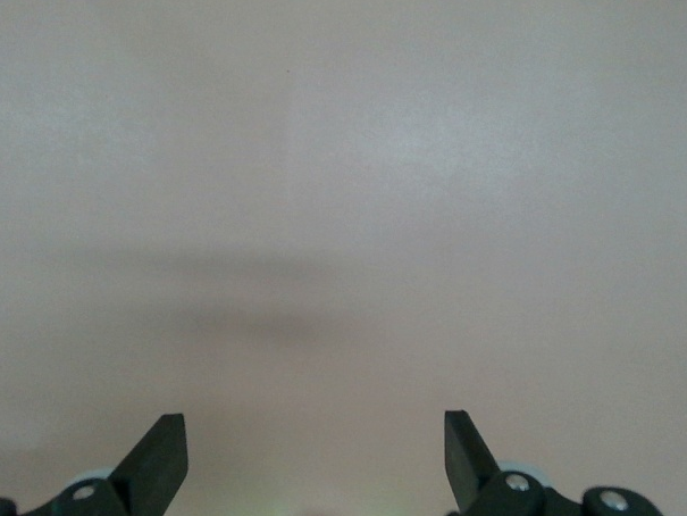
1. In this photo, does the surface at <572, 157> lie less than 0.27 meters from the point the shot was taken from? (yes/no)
no
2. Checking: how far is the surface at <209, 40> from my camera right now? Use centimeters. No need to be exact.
57 centimeters
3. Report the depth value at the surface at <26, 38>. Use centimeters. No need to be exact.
58 centimeters
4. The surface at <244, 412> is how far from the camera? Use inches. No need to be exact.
26 inches
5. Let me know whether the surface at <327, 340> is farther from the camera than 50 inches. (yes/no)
no
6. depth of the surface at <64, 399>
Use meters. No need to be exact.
0.66 meters
